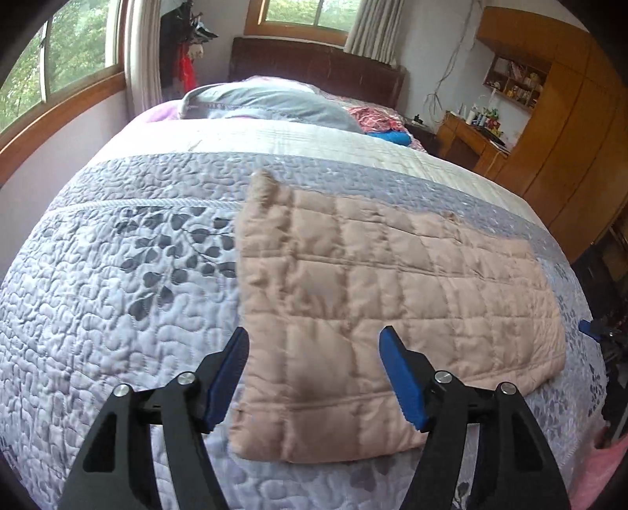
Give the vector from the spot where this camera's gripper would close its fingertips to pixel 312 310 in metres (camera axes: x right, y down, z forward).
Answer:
(-0.001, -0.003, 0.042)

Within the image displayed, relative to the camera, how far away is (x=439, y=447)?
0.044 m

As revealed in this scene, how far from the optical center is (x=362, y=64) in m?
1.713

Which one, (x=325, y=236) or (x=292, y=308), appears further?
(x=325, y=236)

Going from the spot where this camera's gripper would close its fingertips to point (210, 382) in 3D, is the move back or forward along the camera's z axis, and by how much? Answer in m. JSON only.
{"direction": "back", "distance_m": 0.059}

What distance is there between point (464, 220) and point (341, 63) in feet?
7.540

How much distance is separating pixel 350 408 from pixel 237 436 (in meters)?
0.076

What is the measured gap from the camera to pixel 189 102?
24.58 inches

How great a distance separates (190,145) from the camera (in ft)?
1.278

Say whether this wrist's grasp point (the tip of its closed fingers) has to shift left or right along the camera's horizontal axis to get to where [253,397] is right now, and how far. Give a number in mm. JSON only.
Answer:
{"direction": "left", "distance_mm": 38}

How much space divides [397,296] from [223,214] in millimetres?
224

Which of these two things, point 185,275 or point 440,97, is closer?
point 185,275

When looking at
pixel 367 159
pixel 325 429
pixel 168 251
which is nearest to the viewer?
pixel 325 429

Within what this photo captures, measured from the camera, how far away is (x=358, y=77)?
1820 mm

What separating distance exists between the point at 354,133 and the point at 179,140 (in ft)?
1.396

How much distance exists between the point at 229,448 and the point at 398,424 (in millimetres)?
131

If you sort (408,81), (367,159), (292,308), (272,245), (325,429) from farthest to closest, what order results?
(408,81) > (367,159) > (272,245) > (292,308) > (325,429)

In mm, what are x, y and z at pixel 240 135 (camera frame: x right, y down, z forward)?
(-155, -279, 441)

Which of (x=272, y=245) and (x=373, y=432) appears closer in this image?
(x=373, y=432)

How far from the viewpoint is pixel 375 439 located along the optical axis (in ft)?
0.435

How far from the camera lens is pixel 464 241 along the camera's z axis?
0.278 meters

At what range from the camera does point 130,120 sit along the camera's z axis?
41.17 inches

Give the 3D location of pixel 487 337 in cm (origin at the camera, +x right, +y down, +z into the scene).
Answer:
(17.4, 7.0, 18.8)

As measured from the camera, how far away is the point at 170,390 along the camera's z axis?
0.064 meters

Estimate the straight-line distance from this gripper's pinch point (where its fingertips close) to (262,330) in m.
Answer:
0.045

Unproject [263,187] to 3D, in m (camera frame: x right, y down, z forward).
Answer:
(-0.052, -0.083, 0.238)

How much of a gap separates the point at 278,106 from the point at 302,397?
85.8cm
